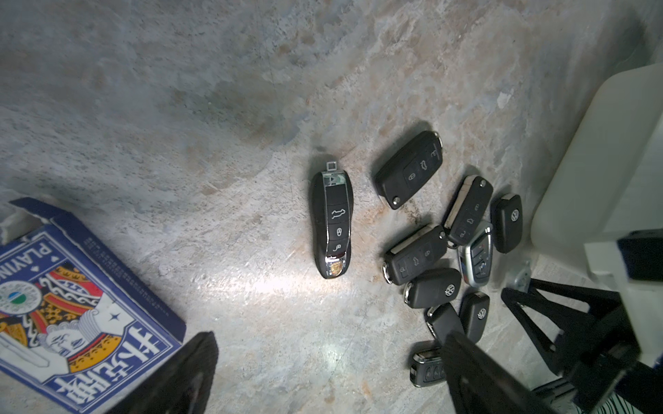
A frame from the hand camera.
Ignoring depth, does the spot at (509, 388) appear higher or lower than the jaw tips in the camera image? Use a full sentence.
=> In the camera image, the spot at (509, 388) appears lower than the jaw tips.
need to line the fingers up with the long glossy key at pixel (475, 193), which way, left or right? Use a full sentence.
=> From the hand's current position, the long glossy key at pixel (475, 193) is to the right.
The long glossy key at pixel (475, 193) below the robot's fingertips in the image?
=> No.
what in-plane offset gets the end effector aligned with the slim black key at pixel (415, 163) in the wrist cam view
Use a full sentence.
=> To line the gripper up with the slim black key at pixel (415, 163), it should move 6.7 cm right and 3.8 cm up.
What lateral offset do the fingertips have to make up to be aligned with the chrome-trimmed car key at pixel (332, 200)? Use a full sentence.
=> For the fingers to line up with the chrome-trimmed car key at pixel (332, 200), the hand should shift 0.3 cm right.
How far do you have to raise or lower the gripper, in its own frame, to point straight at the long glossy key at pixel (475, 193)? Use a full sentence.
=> Looking through the wrist camera, the vertical separation between the gripper's forward line and the long glossy key at pixel (475, 193) is 0.4 cm up.
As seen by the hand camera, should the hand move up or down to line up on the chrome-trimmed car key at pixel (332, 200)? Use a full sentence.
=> In this camera frame, the fingers aim at the chrome-trimmed car key at pixel (332, 200) once they move up.
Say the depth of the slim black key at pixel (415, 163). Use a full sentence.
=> The camera sees the slim black key at pixel (415, 163) at a depth of 17.7 cm.
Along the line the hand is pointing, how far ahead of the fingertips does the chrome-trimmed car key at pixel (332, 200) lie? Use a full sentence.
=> The remaining forward travel before the fingers are even with the chrome-trimmed car key at pixel (332, 200) is 8.0 cm.
